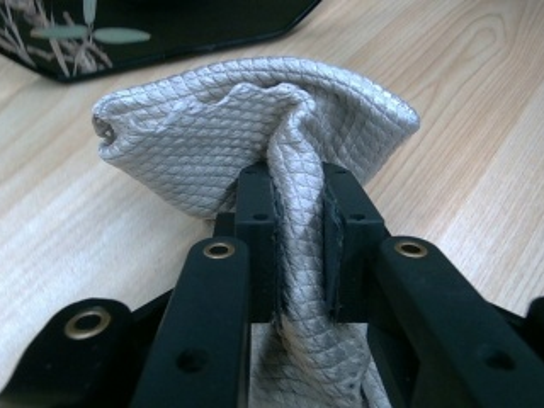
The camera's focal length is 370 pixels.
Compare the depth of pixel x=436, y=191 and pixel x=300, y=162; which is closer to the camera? pixel x=300, y=162
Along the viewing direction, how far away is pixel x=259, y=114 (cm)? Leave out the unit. 8.8
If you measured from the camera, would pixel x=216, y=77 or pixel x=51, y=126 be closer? pixel x=216, y=77
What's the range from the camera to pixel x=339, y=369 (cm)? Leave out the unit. 8.5
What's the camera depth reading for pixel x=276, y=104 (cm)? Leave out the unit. 8.7
